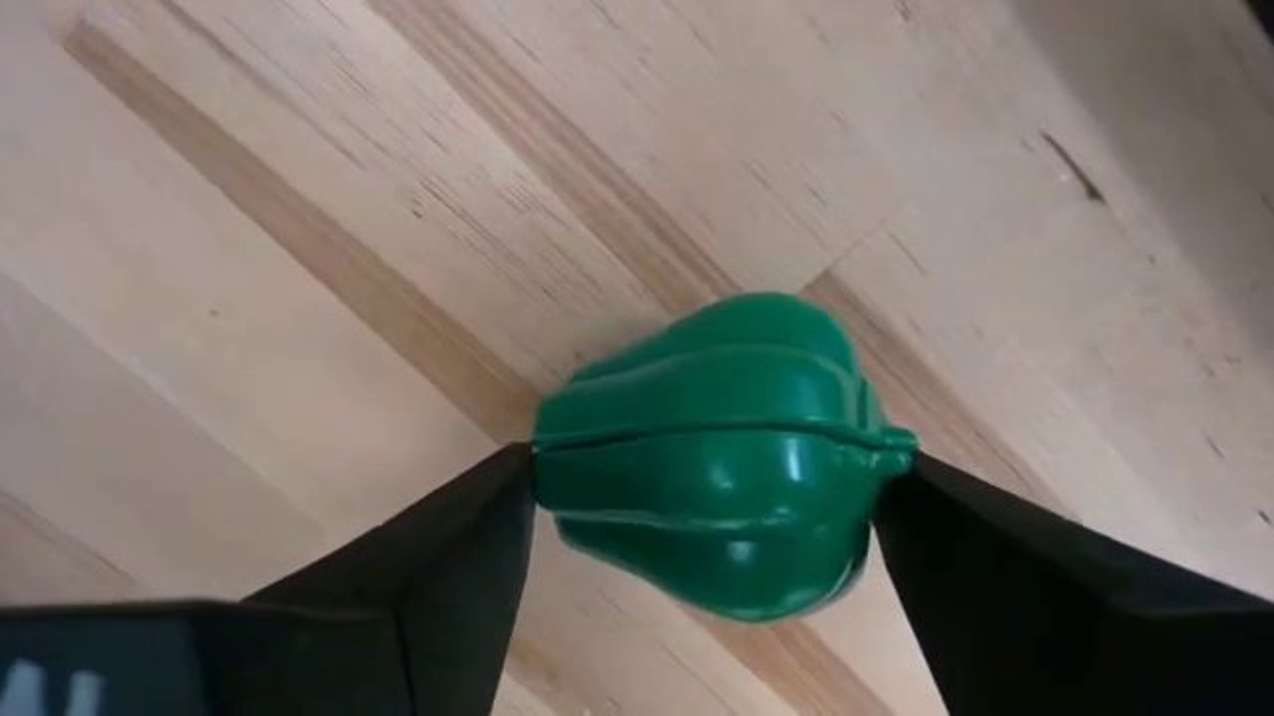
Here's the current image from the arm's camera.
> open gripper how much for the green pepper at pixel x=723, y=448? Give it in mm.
That'd be about 49mm.
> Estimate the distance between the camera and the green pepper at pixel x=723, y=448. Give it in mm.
About 85mm from the camera.
